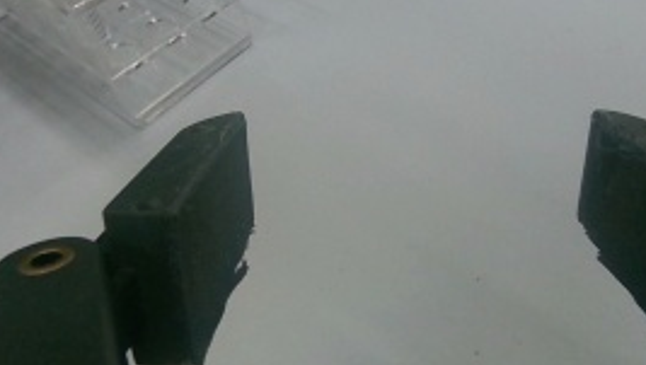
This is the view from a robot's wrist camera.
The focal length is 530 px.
(1) Tell me the distance from the camera to the spot at pixel (107, 112). [centimeters] Roughly is fine.
Solution: It's roughly 28 cm from the lens.
(2) If you stretched a string from the spot at pixel (107, 112) straight to the spot at pixel (100, 197), how long would it be in centimeters? Roughly is fine.
Solution: I get 5 cm.
(3) What depth would a depth sensor at the camera report for the spot at pixel (15, 206) in centimeters? Roughly is fine.
Solution: Depth: 26 cm.
